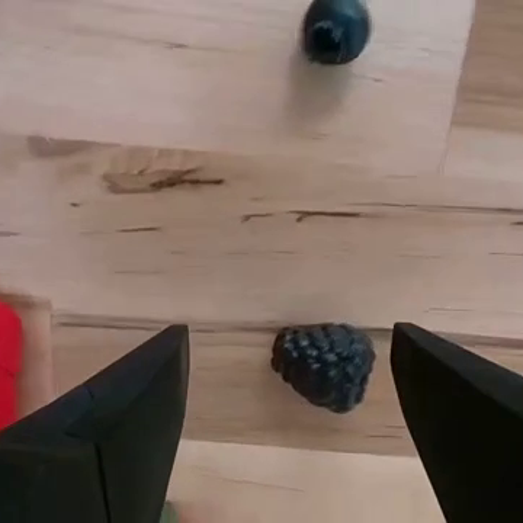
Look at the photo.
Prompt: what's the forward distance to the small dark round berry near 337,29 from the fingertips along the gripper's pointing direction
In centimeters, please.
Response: 1.5 centimeters.

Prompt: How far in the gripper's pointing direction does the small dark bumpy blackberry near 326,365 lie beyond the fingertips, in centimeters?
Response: 0.6 centimeters.

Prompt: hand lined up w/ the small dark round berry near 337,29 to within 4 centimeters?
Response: No.

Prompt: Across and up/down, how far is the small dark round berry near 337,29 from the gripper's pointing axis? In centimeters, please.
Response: Right: 0.8 centimeters, up: 6.7 centimeters.

